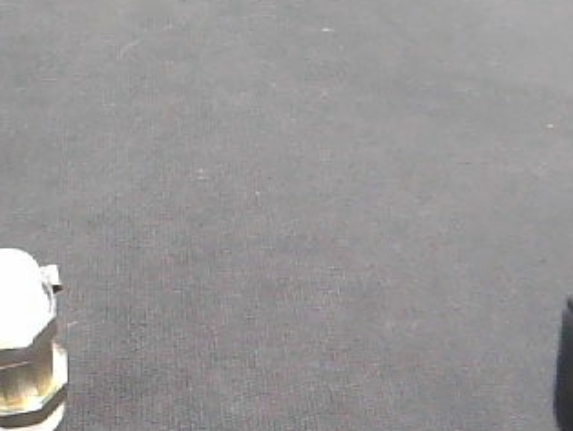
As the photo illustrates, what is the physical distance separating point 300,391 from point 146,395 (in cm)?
7.3

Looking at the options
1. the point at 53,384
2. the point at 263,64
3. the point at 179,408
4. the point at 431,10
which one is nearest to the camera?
the point at 53,384

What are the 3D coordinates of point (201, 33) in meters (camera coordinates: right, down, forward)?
(-0.063, -0.135, 0.656)

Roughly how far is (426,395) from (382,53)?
0.944 ft

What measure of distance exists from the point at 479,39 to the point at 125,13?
0.885ft

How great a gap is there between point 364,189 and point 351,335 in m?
0.110

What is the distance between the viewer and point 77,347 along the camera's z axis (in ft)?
1.489

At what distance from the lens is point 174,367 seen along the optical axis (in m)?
0.451

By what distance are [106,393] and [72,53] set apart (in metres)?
0.284

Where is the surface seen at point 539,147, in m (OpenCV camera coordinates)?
(0.164, -0.045, 0.595)

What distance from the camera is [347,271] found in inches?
19.90

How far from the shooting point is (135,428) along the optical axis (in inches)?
16.79

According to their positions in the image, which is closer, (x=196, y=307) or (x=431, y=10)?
(x=196, y=307)

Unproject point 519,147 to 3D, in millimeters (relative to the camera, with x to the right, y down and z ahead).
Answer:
(151, -45, 593)

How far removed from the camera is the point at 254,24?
669mm

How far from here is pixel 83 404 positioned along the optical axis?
1.418 feet

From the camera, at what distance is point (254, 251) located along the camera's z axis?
20.06 inches

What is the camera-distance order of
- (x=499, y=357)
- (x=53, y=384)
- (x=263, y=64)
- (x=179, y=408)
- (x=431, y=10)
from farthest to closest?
(x=431, y=10)
(x=263, y=64)
(x=499, y=357)
(x=179, y=408)
(x=53, y=384)

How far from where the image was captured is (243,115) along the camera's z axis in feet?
1.944

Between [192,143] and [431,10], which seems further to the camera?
[431,10]

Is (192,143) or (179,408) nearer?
(179,408)

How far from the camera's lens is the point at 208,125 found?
58.4 cm

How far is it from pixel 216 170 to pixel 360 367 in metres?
0.159
